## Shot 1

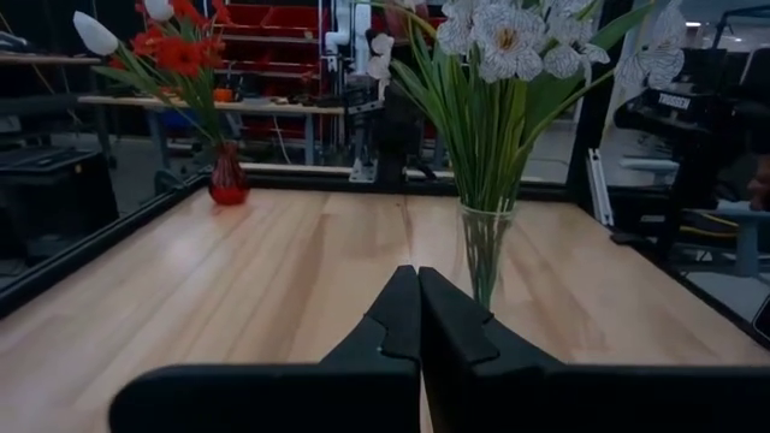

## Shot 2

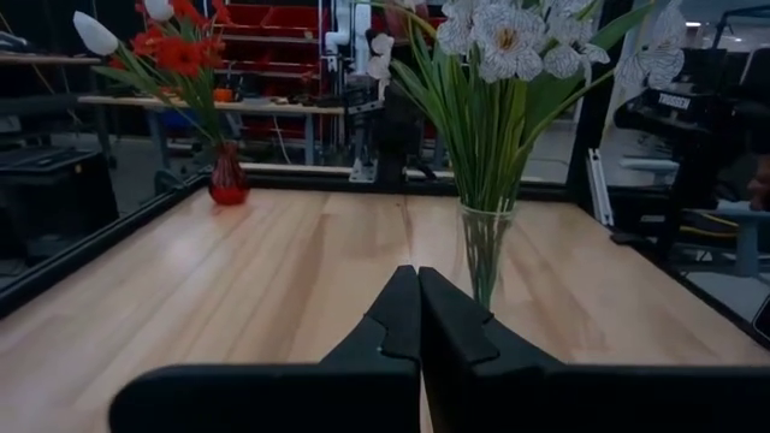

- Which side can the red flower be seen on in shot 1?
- Left.
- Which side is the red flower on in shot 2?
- Left.
